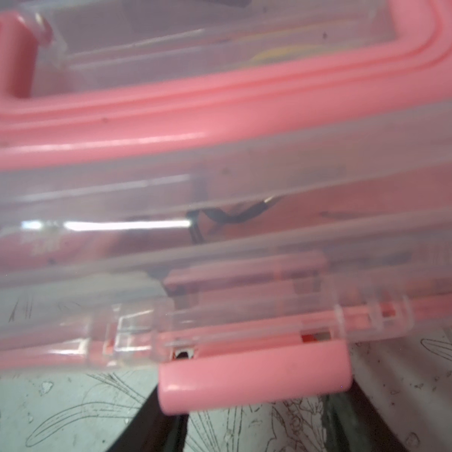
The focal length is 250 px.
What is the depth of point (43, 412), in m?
0.136
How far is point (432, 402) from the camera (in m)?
0.125
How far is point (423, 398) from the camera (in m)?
0.126
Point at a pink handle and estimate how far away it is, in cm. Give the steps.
Location: (320, 363)
Edges: (158, 389), (350, 364)
Size in pixels = √((350 - 158)² + (389 - 364)²) = 194 px
Real size ≈ 4.7 cm
Depth = focal length × real size / size in pixels = 250 × 4.7 / 194 = 6.1 cm
